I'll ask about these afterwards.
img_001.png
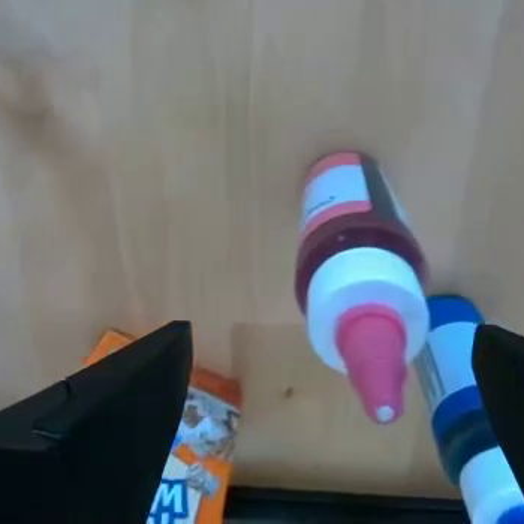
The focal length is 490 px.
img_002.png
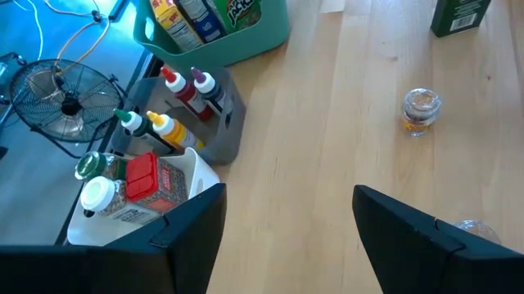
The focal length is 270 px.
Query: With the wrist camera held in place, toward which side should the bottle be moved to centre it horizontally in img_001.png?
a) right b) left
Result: b)
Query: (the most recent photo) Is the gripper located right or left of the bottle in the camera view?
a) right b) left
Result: a)
